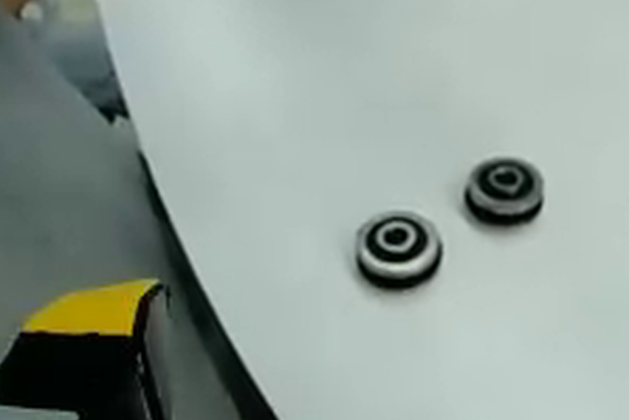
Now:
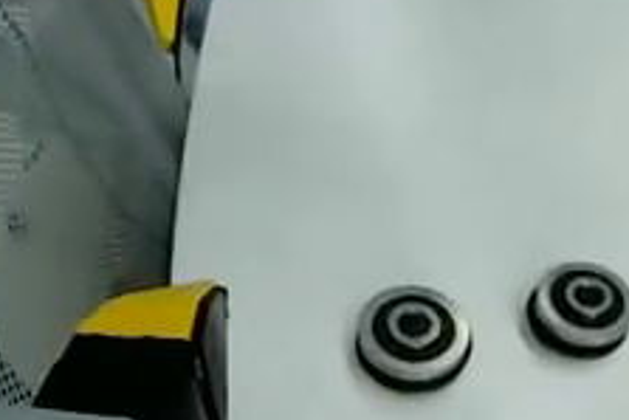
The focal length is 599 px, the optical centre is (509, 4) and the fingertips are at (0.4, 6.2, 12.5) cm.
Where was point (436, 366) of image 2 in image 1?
[420, 262]
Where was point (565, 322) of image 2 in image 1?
[495, 201]
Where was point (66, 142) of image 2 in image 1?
[60, 219]
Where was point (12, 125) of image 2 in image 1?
[23, 218]
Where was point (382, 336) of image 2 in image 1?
[375, 251]
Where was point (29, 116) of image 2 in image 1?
[31, 206]
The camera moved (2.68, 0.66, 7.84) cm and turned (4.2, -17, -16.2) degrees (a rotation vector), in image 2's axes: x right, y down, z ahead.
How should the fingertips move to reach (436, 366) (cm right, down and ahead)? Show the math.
Match in image 1: (420, 262)
Lens distortion: noticeable, but triangulation still works here
Without the rotation = (420, 262) rotated by (-4.2, 17, 16.2) degrees = (520, 299)
Parallax in x = 520 - 436 = 84 px
Pixels from centre = 520 - 509 = 11 px
Depth = (focal length × move right - pixels from centre × move ahead) / parallax = (599 × 2.68 - 11 × 7.84) / 84 = (1605.32 - 86.24) / 84 = 1519.08 / 84 = 18.1 cm
Right of the camera ≈ -2.5 cm
Down from the camera ≈ 12.7 cm
Offset = (right, down, depth) - fingertips = (-2.5, 12.7, 18.1) - (0.4, 6.2, 12.5) = (-2.9, 6.5, 5.6) cm
Between the fingers? no
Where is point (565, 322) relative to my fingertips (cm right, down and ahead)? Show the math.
Match in image 1: (495, 201)
Lens distortion: too large to triangulate
Depth by eye ≈ 20.9 cm
Right of the camera ≈ 2.2 cm
Down from the camera ≈ 12.4 cm
Offset = (right, down, depth) - fingertips = (2.2, 12.4, 20.9) - (0.4, 6.2, 12.5) = (1.8, 6.2, 8.4) cm
Between the fingers? no
